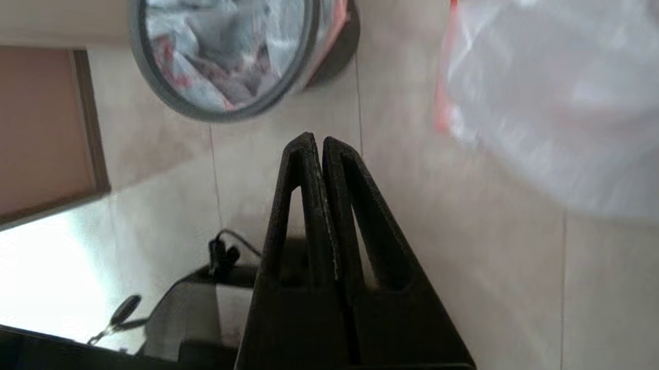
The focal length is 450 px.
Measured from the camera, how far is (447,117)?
0.592 m

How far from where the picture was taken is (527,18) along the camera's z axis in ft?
1.486

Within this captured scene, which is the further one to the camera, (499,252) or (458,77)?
(499,252)

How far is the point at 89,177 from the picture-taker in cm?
95.3

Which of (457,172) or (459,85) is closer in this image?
(459,85)

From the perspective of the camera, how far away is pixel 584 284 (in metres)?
0.704

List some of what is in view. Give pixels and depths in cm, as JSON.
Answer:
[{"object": "bin", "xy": [139, 35], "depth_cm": 54.0}, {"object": "sack", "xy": [568, 90], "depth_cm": 52.0}]

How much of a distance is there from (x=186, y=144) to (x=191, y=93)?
0.352 m

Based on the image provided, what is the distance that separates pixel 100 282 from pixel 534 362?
953mm

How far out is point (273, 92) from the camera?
1.648 feet

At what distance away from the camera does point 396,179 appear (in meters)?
0.759

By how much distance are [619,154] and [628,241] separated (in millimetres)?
201

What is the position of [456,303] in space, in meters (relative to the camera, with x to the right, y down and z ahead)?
(0.208, 0.196, 0.776)

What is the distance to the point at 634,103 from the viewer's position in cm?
48.2

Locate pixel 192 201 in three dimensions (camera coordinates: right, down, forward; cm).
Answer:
(-28.8, 3.4, 91.9)

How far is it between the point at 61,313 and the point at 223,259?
0.797 metres

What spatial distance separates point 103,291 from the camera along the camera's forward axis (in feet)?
3.549

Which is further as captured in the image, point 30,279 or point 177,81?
point 30,279
